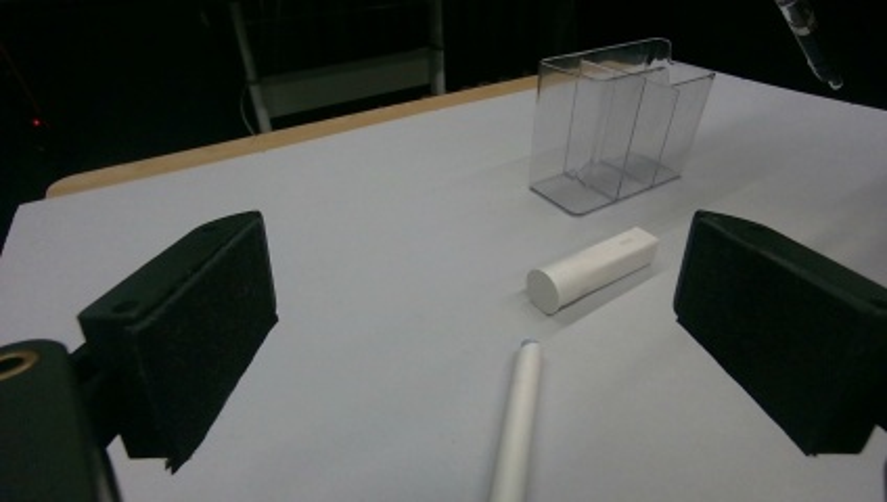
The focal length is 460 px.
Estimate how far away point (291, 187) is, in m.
0.401
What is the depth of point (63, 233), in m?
0.349
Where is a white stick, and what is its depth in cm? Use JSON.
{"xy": [513, 461], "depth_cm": 18.4}
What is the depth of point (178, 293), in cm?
6.1
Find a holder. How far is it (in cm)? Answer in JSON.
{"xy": [620, 99], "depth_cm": 30.0}
